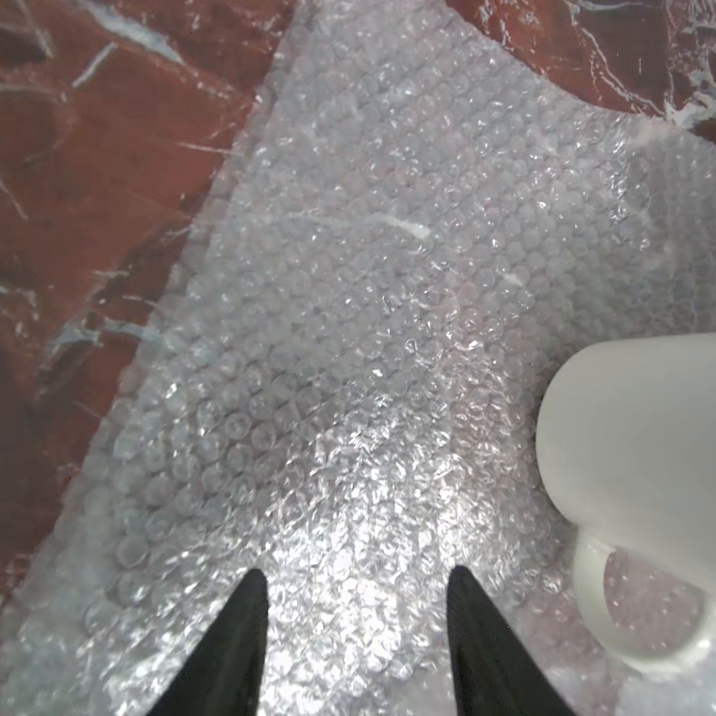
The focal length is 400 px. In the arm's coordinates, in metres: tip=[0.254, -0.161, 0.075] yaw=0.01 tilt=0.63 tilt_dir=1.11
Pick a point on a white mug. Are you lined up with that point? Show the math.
White mug: pixel (650, 406)
Where the gripper would land if lowered straight down: (305, 510)
Gap right in the image ≈ 0.099 m
Gap up in the image ≈ 0.038 m
Image right, in the arm's axes = (cos(yaw), sin(yaw)) = (cos(0.01), sin(0.01)) = (1.000, 0.010)
Image up, in the arm's axes = (-sin(yaw), cos(yaw)) = (-0.010, 1.000)
Move = gap right * image right + gap up * image up = 0.099 * (1.000, 0.010) + 0.038 * (-0.010, 1.000) = (0.099, 0.039) m
New position = tip + move = (0.254, -0.161) + (0.099, 0.039) = (0.353, -0.122) m
Length of the move = sqrt(0.099^2 + 0.039^2) = 0.106 m
Lined up (within 0.02 m)? 0.106 >= 0.02, so no
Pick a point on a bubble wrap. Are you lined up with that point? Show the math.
Bubble wrap: pixel (447, 225)
Where the gripper would land if lowered straight down: (305, 510)
Gap right in the image ≈ 0.062 m
Gap up in the image ≈ 0.112 m
Image right, in the arm's axes = (cos(yaw), sin(yaw)) = (cos(0.01), sin(0.01)) = (1.000, 0.010)
Image up, in the arm's axes = (-sin(yaw), cos(yaw)) = (-0.010, 1.000)
Move = gap right * image right + gap up * image up = 0.062 * (1.000, 0.010) + 0.112 * (-0.010, 1.000) = (0.061, 0.113) m
New position = tip + move = (0.254, -0.161) + (0.061, 0.113) = (0.315, -0.048) m
Length of the move = sqrt(0.061^2 + 0.113^2) = 0.128 m
Lined up (within 0.02 m)? 0.128 >= 0.02, so no
